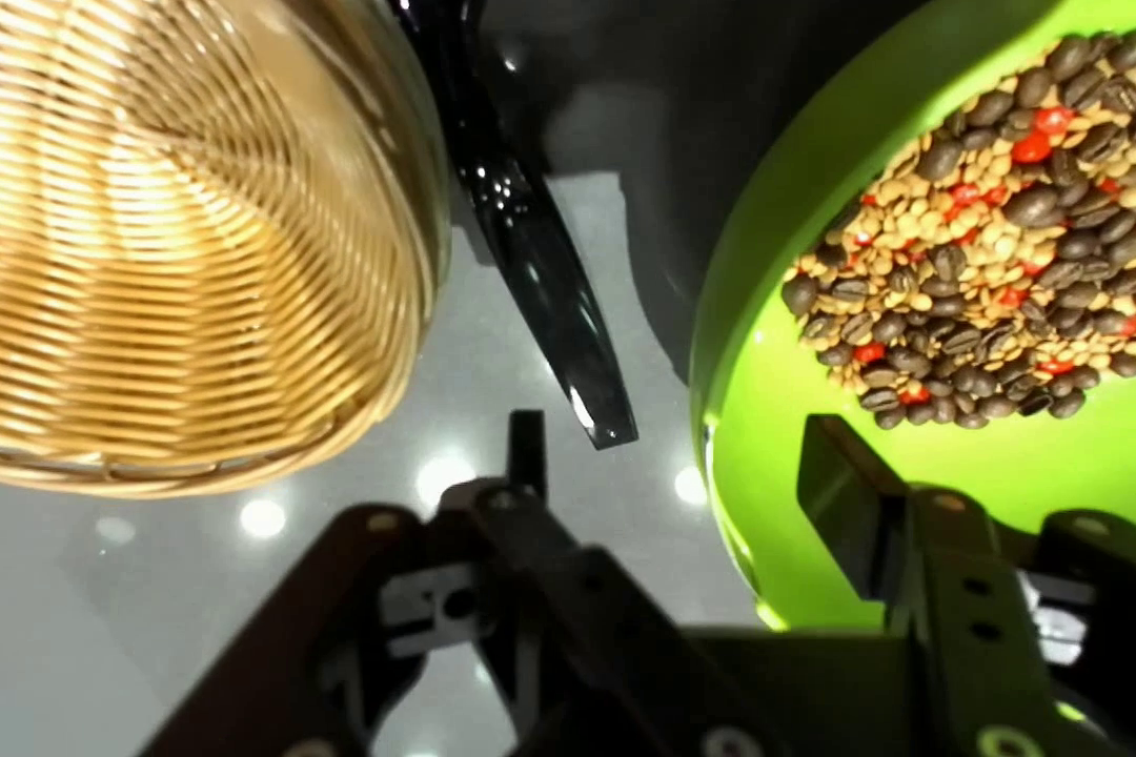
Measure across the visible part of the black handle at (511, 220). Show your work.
Real size ≈ 2.2 cm
Opposite edges: (482, 232), (554, 204)
Size in the image = √((554 − 482)² + (232 − 204)²) = 77 px
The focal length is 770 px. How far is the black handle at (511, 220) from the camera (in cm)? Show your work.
Depth = focal length × real size ÷ size in the image = 770 × 2.2 ÷ 77 = 22.0 cm
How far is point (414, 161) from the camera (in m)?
0.160
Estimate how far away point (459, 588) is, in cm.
11.5
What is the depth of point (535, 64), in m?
0.201
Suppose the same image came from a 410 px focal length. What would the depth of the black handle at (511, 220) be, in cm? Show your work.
Depth = focal length × real size ÷ size in the image = 410 × 2.2 ÷ 77 = 11.7 cm
